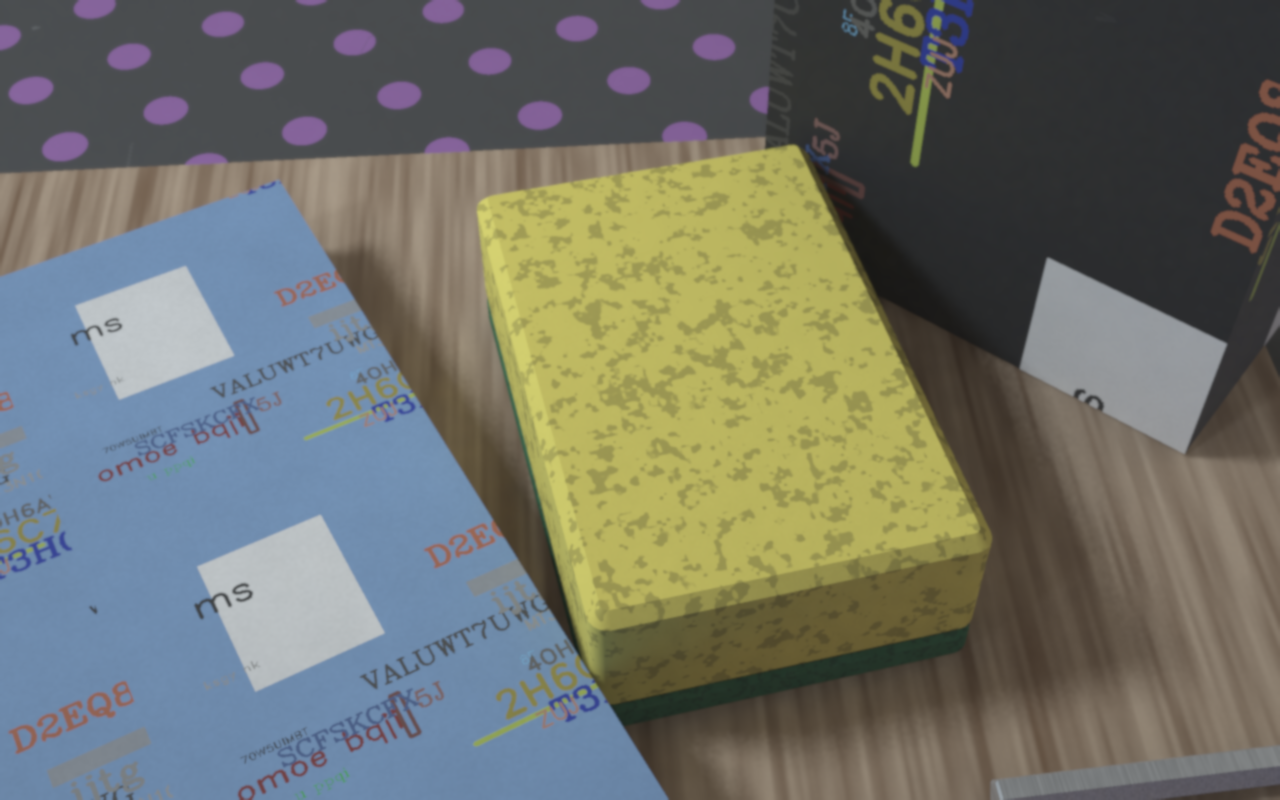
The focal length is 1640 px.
What is the depth value of the sponge @ 723,435?
24.5cm
Estimate how far the spot at 795,278 lies from the sponge @ 723,435 in the physical scene.
3.6cm
What's the range from the camera to the spot at 795,278?
26.7cm
Is the spot at 761,27 nearer the camera than the spot at 285,242 is?
no
Tell me which of the spot at 278,784 and the spot at 670,205 sits nearer to the lens.
the spot at 278,784
How far from the spot at 285,242 is the spot at 794,12?
9.8cm
The spot at 670,205 from the spot at 224,227, distance?
8.2cm
Estimate the distance from the camera to the spot at 224,227.
29.6cm
